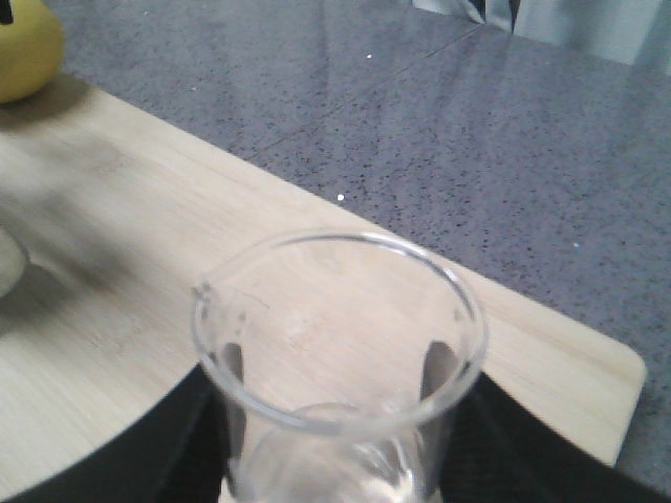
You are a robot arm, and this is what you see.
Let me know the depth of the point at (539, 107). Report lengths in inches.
14.2 inches.
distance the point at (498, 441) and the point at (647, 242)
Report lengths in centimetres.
21.8 centimetres.
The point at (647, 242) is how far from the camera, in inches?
9.9 inches.
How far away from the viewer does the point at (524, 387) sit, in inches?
6.5 inches.
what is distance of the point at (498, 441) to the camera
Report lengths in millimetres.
76 millimetres.
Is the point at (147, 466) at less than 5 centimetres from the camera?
No.
